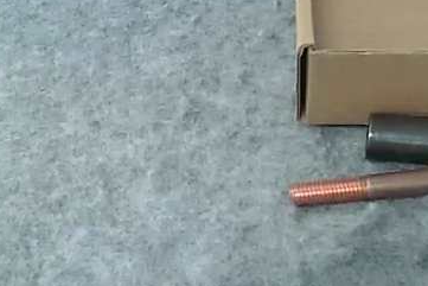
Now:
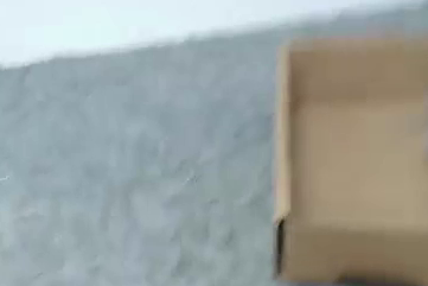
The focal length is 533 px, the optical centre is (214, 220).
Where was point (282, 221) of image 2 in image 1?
[305, 53]
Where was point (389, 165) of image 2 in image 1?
out of view
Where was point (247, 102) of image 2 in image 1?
out of view
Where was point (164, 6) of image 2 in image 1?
out of view
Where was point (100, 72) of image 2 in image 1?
out of view
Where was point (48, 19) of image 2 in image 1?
out of view
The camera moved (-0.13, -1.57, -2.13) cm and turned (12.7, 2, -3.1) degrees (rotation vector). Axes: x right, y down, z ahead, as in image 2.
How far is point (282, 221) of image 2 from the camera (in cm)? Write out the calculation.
Same point in image 1: (305, 53)
Lens distortion: small
With the camera's turn undone = (305, 53) rotated by (-12.7, -2, 3.1) degrees = (288, 181)
Shift in y = 181 - 221 = -40 px
Pixels from centre = 181 - 220 = -39 px
Depth = (focal length * move down - pixels from centre * move ahead) / shift = (533 * (-1.57) - (-39) * (-2.13)) / (-40) = (-836.81 - 83.07) / (-40) = -919.88 / (-40) = 23.0 cm
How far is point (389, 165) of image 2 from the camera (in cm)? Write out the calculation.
Same point in image 1: out of view, so can't triangulate
Depth by eye ≈ 29.5 cm
